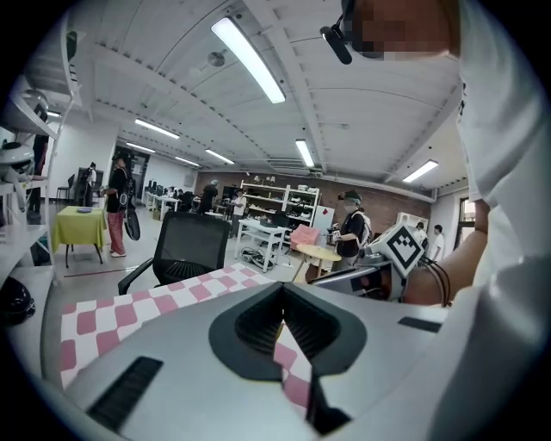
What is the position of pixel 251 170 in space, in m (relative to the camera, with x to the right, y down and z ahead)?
(-0.944, -1.836, 4.636)

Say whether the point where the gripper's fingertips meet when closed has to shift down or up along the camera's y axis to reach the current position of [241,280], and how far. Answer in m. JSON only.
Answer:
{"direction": "down", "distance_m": 0.232}

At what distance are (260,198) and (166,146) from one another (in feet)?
15.078

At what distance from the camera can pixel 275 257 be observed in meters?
3.017

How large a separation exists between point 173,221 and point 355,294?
1.032 metres

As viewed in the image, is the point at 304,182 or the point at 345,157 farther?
the point at 304,182

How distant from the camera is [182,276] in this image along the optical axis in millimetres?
709

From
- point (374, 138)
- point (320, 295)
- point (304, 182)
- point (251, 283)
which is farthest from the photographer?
point (304, 182)

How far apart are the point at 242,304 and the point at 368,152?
3.619 m

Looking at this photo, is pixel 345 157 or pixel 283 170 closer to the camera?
pixel 345 157

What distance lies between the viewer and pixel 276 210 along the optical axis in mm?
4509

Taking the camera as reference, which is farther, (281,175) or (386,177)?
(281,175)

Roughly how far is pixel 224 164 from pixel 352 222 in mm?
4941

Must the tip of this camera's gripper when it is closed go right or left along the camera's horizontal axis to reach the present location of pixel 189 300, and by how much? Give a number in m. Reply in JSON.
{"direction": "left", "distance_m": 0.309}

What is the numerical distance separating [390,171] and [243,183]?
471.7cm

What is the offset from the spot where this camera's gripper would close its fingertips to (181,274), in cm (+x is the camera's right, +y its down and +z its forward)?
(-64.0, 30.5, 59.9)

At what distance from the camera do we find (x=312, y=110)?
66.74 inches

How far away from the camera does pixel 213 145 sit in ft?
12.752

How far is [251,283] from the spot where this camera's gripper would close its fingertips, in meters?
0.533

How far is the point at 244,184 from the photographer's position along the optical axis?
4582 mm

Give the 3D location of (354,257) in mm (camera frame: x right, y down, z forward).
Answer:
(1007, 496, 1523)

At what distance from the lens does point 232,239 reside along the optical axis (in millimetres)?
3632

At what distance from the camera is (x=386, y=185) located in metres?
3.230

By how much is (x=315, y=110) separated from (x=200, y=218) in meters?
2.366

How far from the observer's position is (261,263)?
7.890ft

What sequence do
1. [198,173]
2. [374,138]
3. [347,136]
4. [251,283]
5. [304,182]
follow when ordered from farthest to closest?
[198,173] > [304,182] > [347,136] > [374,138] > [251,283]

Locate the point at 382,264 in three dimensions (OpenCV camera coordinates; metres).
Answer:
(0.158, 0.067, 0.158)
